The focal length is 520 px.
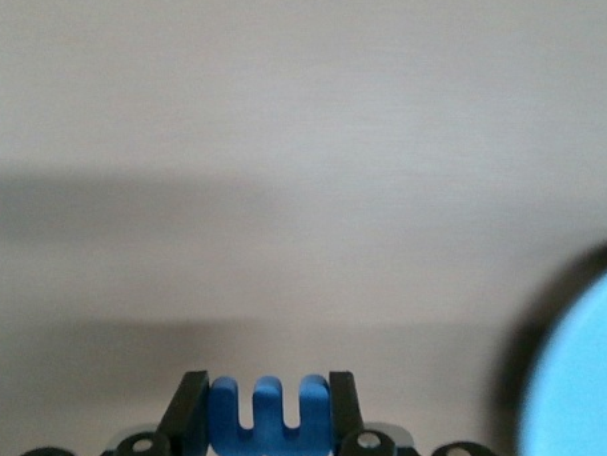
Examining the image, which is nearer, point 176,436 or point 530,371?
point 176,436

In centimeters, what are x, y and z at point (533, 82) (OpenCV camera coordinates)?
(11.3, -7.2, 25.1)

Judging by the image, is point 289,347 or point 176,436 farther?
point 289,347

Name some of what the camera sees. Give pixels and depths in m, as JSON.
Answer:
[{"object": "small blue letter", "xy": [266, 419], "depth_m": 0.140}]

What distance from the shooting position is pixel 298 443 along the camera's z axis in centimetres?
13.9

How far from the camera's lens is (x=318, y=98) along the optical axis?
0.236 meters

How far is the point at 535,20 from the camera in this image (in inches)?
9.75

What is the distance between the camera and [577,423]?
0.267m

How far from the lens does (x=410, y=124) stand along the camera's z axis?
0.800 ft

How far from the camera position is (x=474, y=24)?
0.798 ft

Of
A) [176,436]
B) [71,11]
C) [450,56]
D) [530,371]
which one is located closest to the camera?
[176,436]

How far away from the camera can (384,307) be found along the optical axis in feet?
0.824

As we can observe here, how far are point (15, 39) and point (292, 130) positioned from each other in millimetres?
125

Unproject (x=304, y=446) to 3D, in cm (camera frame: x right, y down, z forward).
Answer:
(0.0, 5.8, 13.8)

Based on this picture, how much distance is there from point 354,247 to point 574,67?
0.468 feet

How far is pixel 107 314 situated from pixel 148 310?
18 mm

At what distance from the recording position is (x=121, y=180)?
227mm

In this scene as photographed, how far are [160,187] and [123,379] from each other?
0.293ft
